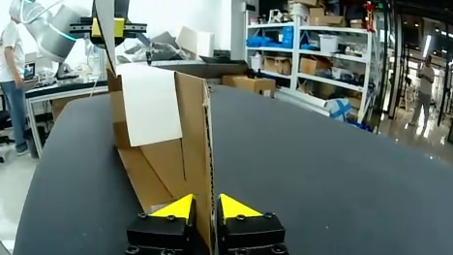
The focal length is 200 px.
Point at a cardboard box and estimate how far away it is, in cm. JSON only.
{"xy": [262, 86], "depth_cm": 216.0}
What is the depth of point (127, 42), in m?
2.84
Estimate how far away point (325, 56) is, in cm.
250.3
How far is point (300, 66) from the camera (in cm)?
272.7
